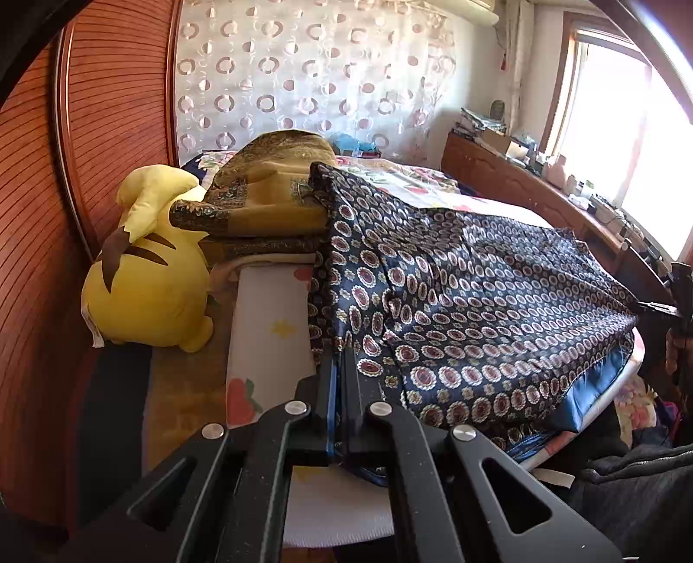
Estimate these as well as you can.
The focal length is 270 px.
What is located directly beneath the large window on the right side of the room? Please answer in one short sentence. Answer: A long wooden surface cluttered with small items is located beneath the window.
Give me the depth of the yellow plush toy at (147, 286). Use a full sentence. Answer: The camera depth at the yellow plush toy at (147, 286) is 31.3 centimetres.
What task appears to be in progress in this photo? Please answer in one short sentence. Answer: A cloth or cover on the bed appears to be being handled, possibly to fold or spread it.
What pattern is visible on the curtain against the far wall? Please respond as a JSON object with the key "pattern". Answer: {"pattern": "circles and rings"}
Is the spot at pixel (186, 85) set back farther from the camera than the spot at pixel (487, 308)? Answer: yes
